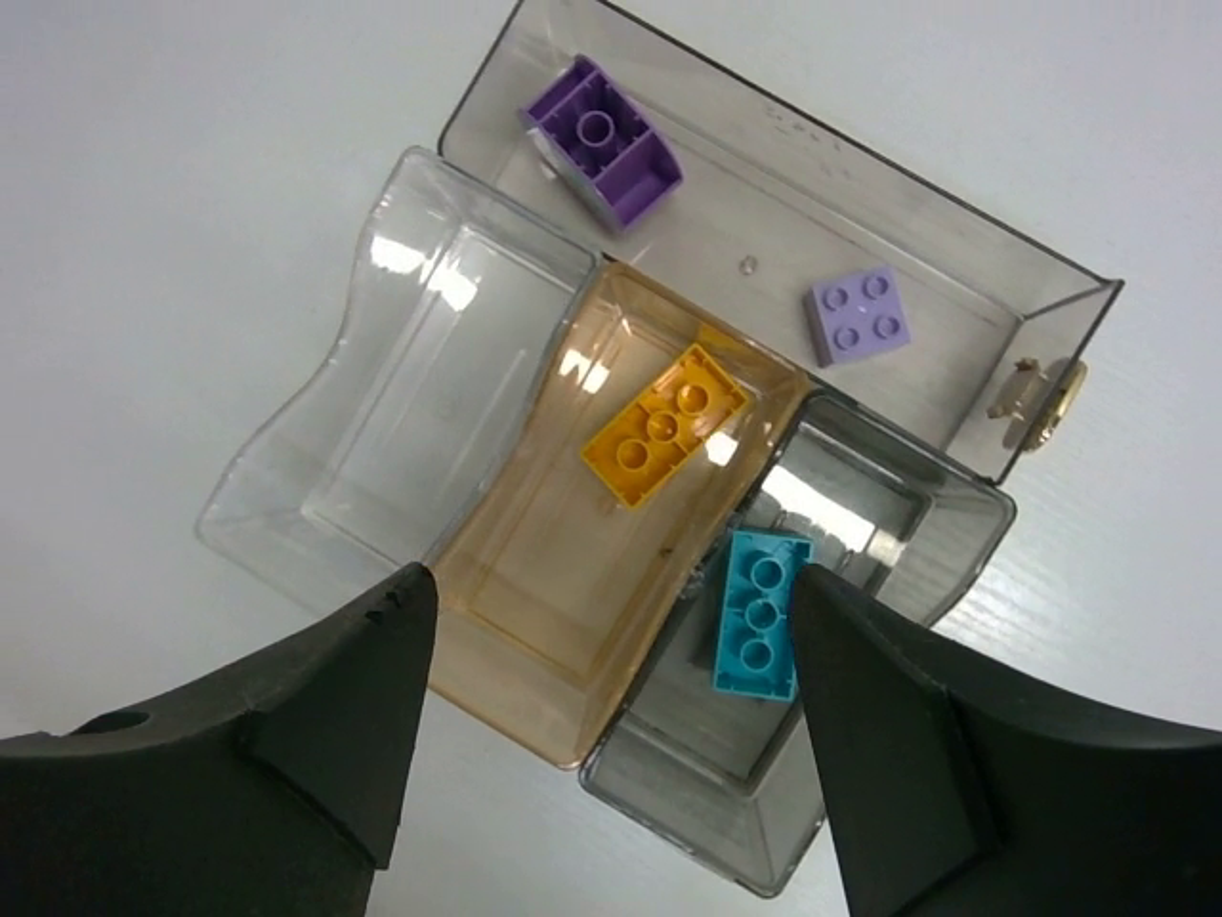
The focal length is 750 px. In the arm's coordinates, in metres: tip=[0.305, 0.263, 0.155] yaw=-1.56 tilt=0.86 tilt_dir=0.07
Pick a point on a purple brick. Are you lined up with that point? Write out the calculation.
Purple brick: at (602, 144)
Where the gripper would land if lowered vertically: (644, 524)
Gap right in the picture ≈ -0.011 m
Gap up in the picture ≈ 0.141 m
Picture right, in the arm's axes = (cos(yaw), sin(yaw)) = (cos(-1.56), sin(-1.56)) = (0.011, -1.000)
Picture up, in the arm's axes = (-sin(yaw), cos(yaw)) = (1.000, 0.011)
Move = gap right · picture right + gap up · picture up = -0.011 · (0.011, -1.000) + 0.141 · (1.000, 0.011) = (0.141, 0.013) m
New position = tip + move = (0.305, 0.263) + (0.141, 0.013) = (0.446, 0.276) m
Length of the move = √(0.141² + 0.013²) = 0.142 m
Lined up (within 0.02 m)? 0.142 ≥ 0.02, so no
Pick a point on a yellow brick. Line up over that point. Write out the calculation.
Yellow brick: at (665, 425)
Where the gripper would land if lowered vertically: (644, 524)
Gap right in the picture ≈ 0.009 m
Gap up in the picture ≈ 0.041 m
Picture right, in the arm's axes = (cos(yaw), sin(yaw)) = (cos(-1.56), sin(-1.56)) = (0.011, -1.000)
Picture up, in the arm's axes = (-sin(yaw), cos(yaw)) = (1.000, 0.011)
Move = gap right · picture right + gap up · picture up = 0.009 · (0.011, -1.000) + 0.041 · (1.000, 0.011) = (0.041, -0.009) m
New position = tip + move = (0.305, 0.263) + (0.041, -0.009) = (0.346, 0.254) m
Length of the move = √(0.041² + (-0.009)²) = 0.042 m
Lined up before moving (within 0.02 m)? 0.042 ≥ 0.02, so no
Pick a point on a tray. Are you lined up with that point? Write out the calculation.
Tray: at (287, 459)
Where the gripper would land if lowered vertically: (644, 524)
Gap right in the picture ≈ -0.145 m
Gap up in the picture ≈ 0.030 m
Picture right, in the arm's axes = (cos(yaw), sin(yaw)) = (cos(-1.56), sin(-1.56)) = (0.011, -1.000)
Picture up, in the arm's axes = (-sin(yaw), cos(yaw)) = (1.000, 0.011)
Move = gap right · picture right + gap up · picture up = -0.145 · (0.011, -1.000) + 0.030 · (1.000, 0.011) = (0.028, 0.145) m
New position = tip + move = (0.305, 0.263) + (0.028, 0.145) = (0.333, 0.408) m
Length of the move = √(0.028² + 0.145²) = 0.148 m
Lined up (within 0.02 m)? 0.148 ≥ 0.02, so no
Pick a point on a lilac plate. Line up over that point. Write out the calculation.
Lilac plate: at (858, 316)
Where the gripper would land if lowered vertically: (644, 524)
Gap right in the picture ≈ 0.084 m
Gap up in the picture ≈ 0.081 m
Picture right, in the arm's axes = (cos(yaw), sin(yaw)) = (cos(-1.56), sin(-1.56)) = (0.011, -1.000)
Picture up, in the arm's axes = (-sin(yaw), cos(yaw)) = (1.000, 0.011)
Move = gap right · picture right + gap up · picture up = 0.084 · (0.011, -1.000) + 0.081 · (1.000, 0.011) = (0.082, -0.083) m
New position = tip + move = (0.305, 0.263) + (0.082, -0.083) = (0.387, 0.180) m
Length of the move = √(0.082² + (-0.083)²) = 0.117 m
Lined up before moving (within 0.02 m)? 0.117 ≥ 0.02, so no
